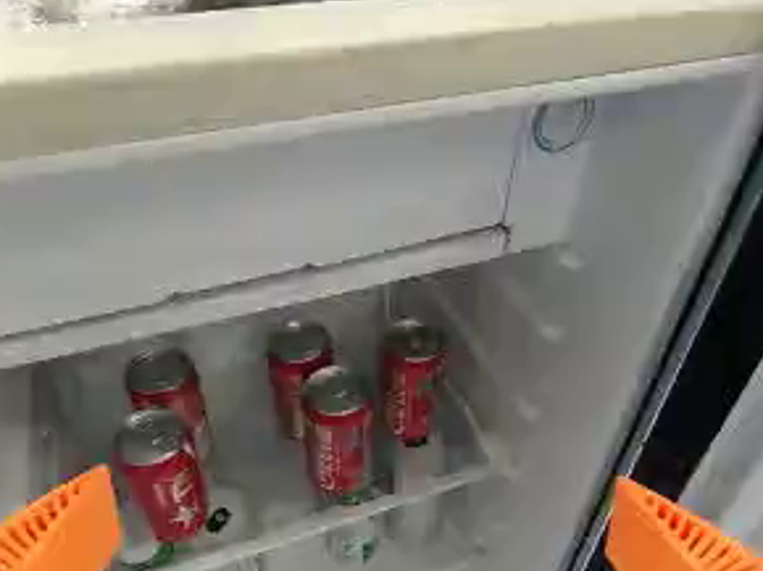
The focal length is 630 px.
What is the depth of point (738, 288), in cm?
31.8
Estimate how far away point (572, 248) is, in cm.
41.6
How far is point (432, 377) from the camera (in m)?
0.55
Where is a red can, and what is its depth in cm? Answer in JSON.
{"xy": [414, 351], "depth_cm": 53.8}
